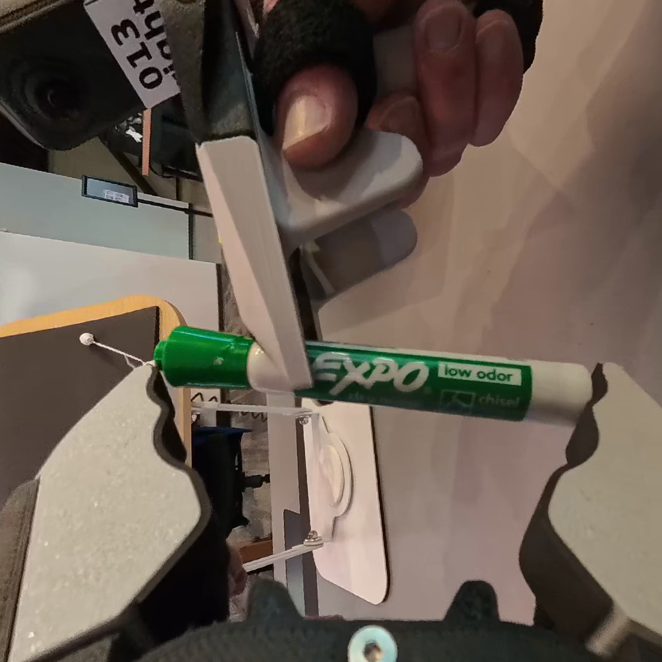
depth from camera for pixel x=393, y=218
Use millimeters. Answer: Roughly 152 mm from the viewpoint.
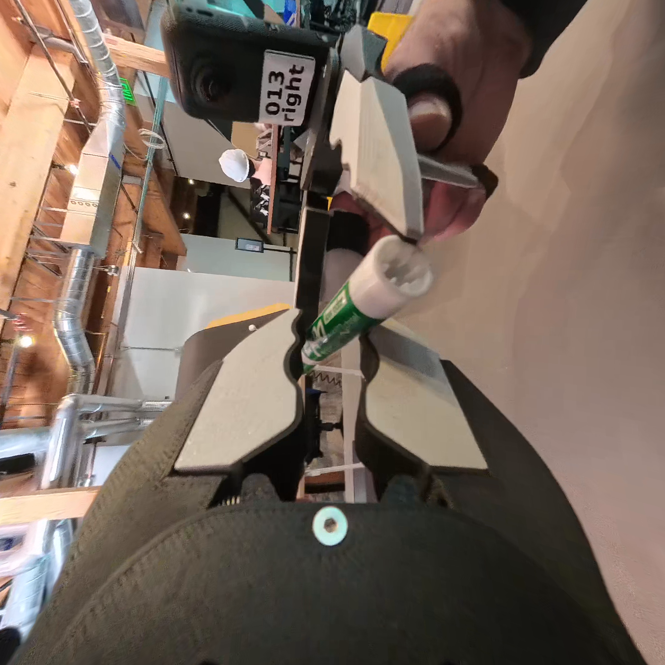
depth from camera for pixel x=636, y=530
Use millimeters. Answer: Roughly 158 mm from the viewpoint.
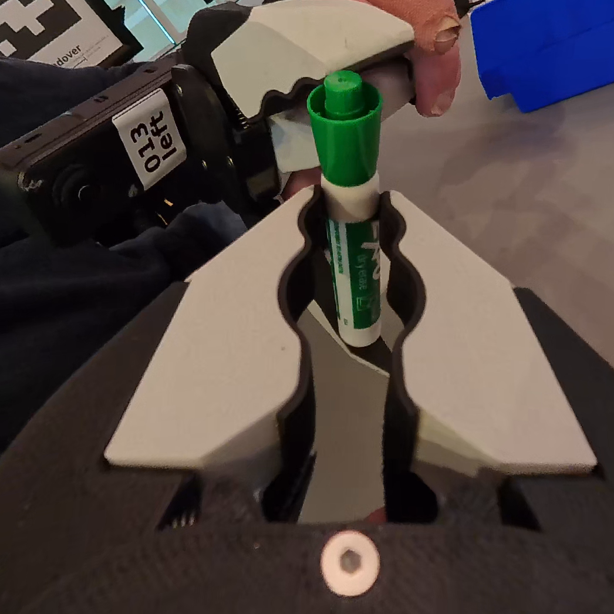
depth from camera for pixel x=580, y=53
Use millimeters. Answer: Roughly 313 mm from the viewpoint.
